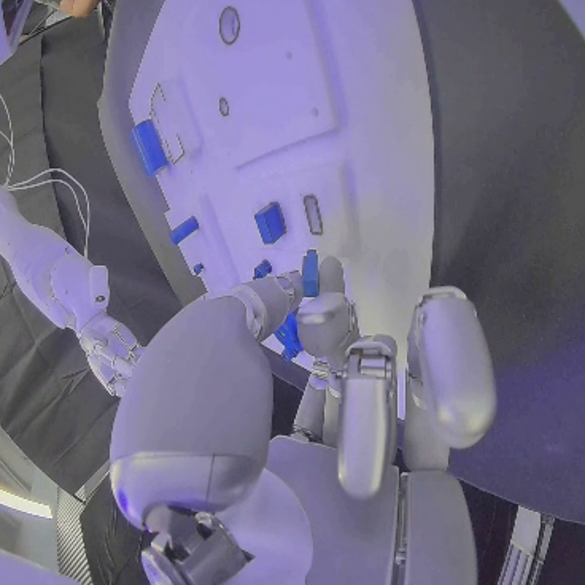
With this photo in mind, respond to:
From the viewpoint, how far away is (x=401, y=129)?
0.300ft

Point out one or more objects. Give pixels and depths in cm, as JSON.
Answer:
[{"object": "board", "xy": [282, 78], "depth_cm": 10.8}]

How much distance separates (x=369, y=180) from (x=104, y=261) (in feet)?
3.889

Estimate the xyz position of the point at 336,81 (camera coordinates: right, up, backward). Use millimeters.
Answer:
(24, 92, -97)

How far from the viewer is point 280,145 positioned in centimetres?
13.5

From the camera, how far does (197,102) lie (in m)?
0.168

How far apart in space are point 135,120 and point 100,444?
5.191ft

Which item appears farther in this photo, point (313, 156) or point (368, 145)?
point (313, 156)

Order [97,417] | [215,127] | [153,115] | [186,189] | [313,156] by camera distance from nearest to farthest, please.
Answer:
[313,156], [215,127], [153,115], [186,189], [97,417]

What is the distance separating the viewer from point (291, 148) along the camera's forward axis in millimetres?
140

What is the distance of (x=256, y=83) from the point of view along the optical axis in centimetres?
11.9

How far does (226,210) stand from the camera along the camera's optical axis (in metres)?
0.232

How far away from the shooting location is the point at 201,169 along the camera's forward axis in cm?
22.2

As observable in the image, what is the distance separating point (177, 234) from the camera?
24.7cm

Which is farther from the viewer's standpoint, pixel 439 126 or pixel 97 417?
pixel 97 417

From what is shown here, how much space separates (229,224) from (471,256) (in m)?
0.229

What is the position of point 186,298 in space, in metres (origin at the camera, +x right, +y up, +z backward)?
(-0.314, -0.009, -0.603)

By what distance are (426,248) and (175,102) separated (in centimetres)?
23.9
